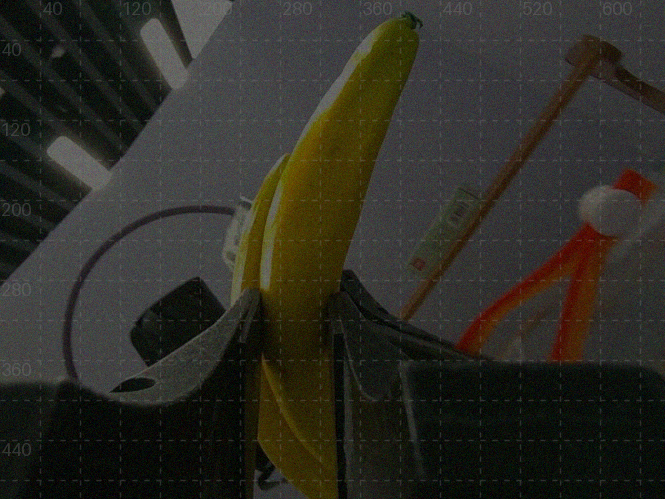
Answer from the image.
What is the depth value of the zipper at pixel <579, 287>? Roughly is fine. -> Measured from the camera, the zipper at pixel <579, 287> is 0.17 m away.
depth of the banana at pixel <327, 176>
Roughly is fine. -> The banana at pixel <327, 176> is at a depth of 0.13 m.
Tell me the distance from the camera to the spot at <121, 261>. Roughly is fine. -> From the viewpoint of this photo, the spot at <121, 261> is 0.83 m away.
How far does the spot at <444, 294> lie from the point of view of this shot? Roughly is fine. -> From where the picture was taken, the spot at <444, 294> is about 0.75 m away.
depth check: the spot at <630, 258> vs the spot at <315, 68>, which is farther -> Of the two, the spot at <630, 258> and the spot at <315, 68>, the farther is the spot at <315, 68>.
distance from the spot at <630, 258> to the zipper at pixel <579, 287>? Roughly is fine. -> The segment joining the spot at <630, 258> and the zipper at pixel <579, 287> has a length of 0.30 m.
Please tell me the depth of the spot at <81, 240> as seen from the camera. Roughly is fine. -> The photo places the spot at <81, 240> at a depth of 0.84 m.
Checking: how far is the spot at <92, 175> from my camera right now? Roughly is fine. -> The camera's distance to the spot at <92, 175> comes out to 2.67 m.
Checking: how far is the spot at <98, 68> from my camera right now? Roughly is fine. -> The camera is separated from the spot at <98, 68> by 2.48 m.
